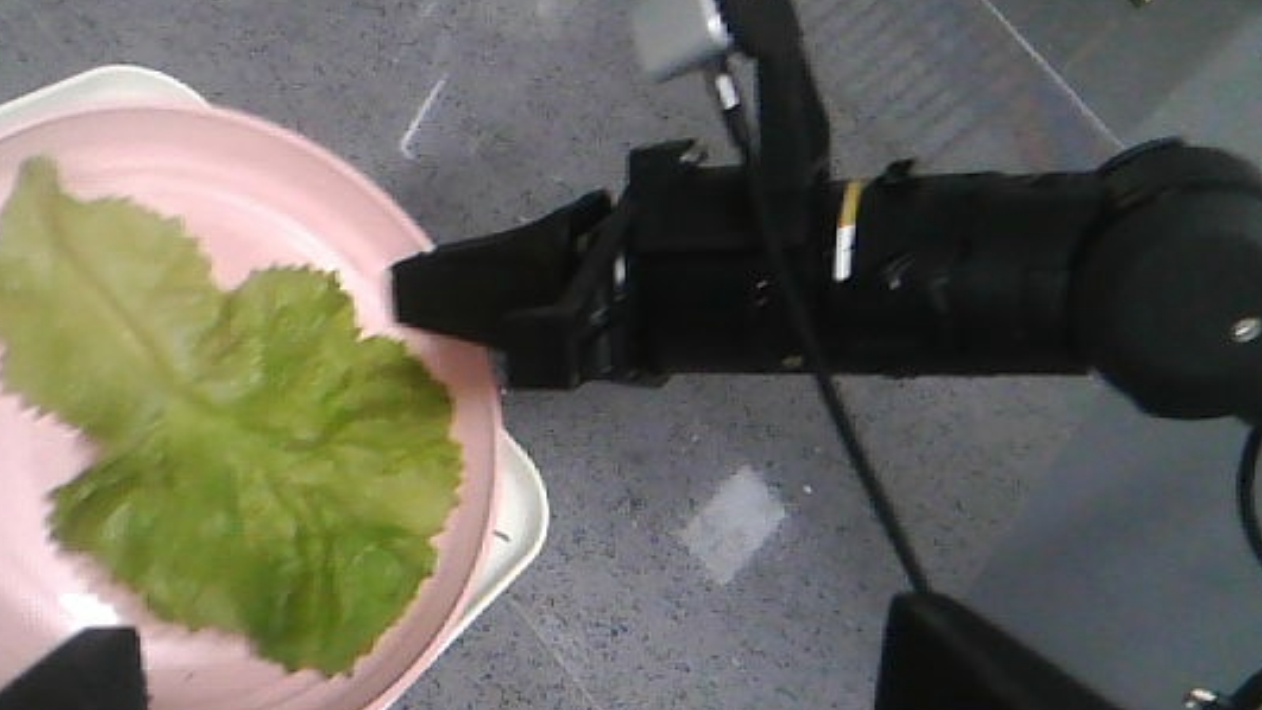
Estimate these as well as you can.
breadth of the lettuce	0.144 m
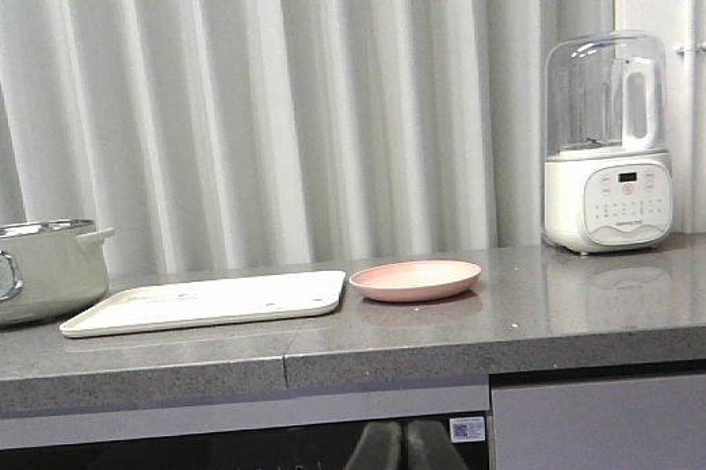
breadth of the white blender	0.209 m
